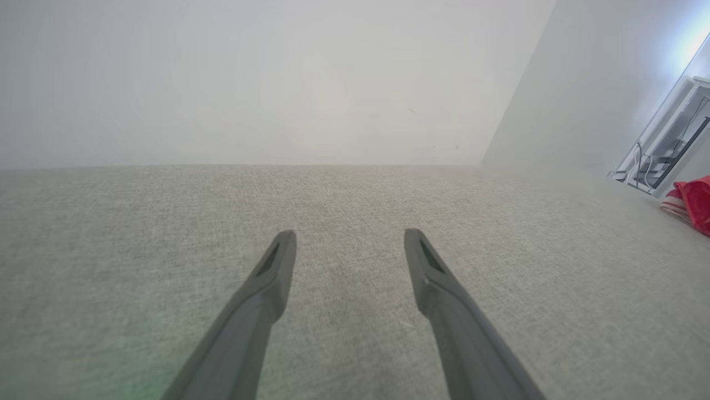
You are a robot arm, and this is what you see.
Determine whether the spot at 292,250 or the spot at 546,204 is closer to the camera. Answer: The spot at 292,250
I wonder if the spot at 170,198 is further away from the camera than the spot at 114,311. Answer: Yes
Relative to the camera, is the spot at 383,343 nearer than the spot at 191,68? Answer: Yes
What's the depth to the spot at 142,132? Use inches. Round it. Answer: Approximately 13 in
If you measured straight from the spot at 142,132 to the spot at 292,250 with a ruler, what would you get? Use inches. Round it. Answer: Approximately 14 in
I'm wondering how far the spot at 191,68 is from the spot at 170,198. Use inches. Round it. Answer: Approximately 9 in
